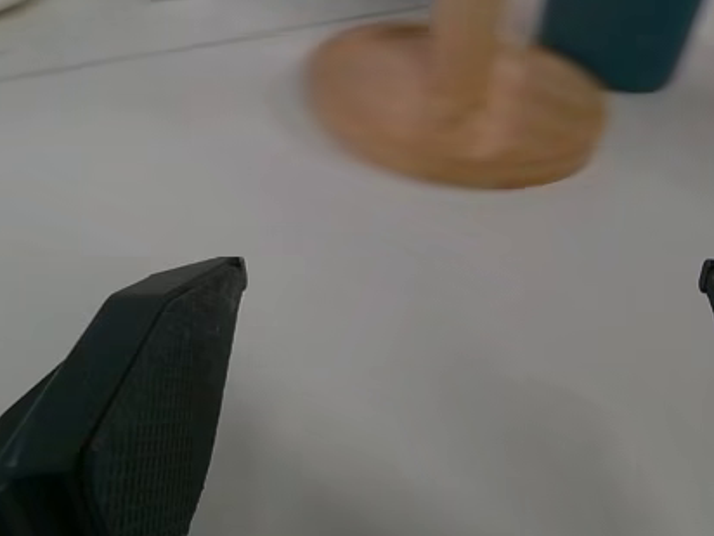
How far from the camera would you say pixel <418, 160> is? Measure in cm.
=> 24.7
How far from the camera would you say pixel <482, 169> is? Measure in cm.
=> 24.6
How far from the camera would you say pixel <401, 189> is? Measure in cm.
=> 24.4
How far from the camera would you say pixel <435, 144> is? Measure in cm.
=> 24.6
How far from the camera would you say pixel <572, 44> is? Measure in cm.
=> 31.6
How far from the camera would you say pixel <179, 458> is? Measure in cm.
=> 8.0
